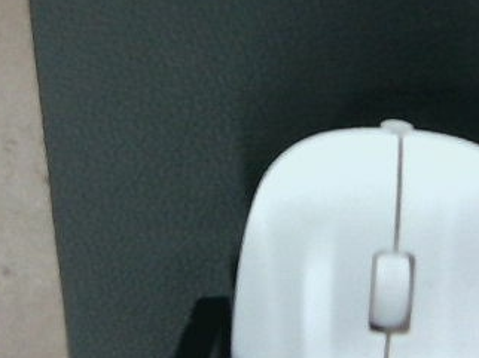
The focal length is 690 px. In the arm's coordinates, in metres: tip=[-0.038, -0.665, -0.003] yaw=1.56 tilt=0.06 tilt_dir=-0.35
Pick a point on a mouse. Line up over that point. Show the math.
Mouse: pixel (386, 300)
Spot straight below the gripper: (369, 327)
Error right in the picture ≈ 0.002 m
Error up in the picture ≈ 0.019 m
Picture right, in the arm's axes = (cos(yaw), sin(yaw)) = (cos(1.56), sin(1.56)) = (0.011, 1.000)
Picture up, in the arm's axes = (-sin(yaw), cos(yaw)) = (-1.000, 0.011)
Move = error right × picture right + error up × picture up = 0.002 × (0.011, 1.000) + 0.019 × (-1.000, 0.011) = (-0.019, 0.002) m
Goal = tip + move = (-0.038, -0.665) + (-0.019, 0.002) = (-0.057, -0.663) m
Distance to move = √((-0.019)² + 0.002²) = 0.019 m
Lined up before the move (within 0.02 m)? 0.019 < 0.02, so yes
